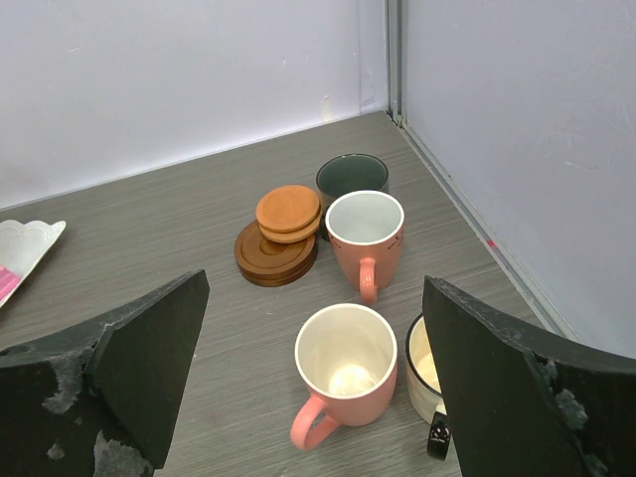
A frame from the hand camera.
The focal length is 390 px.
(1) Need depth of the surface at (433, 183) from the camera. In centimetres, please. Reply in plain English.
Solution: The distance from the camera to the surface at (433, 183) is 58.3 centimetres.
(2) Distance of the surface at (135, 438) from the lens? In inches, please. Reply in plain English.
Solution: The range from the camera to the surface at (135, 438) is 3.7 inches.
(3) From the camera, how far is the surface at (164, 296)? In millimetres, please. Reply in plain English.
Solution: The distance from the camera to the surface at (164, 296) is 113 millimetres.
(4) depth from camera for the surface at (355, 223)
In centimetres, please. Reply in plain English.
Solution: The surface at (355, 223) has a depth from the camera of 44.3 centimetres.
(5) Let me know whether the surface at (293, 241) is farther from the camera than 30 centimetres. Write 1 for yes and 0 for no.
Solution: 1
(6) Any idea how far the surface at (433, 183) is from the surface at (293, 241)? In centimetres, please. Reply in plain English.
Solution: A straight line from the surface at (433, 183) to the surface at (293, 241) would be 23.7 centimetres long.
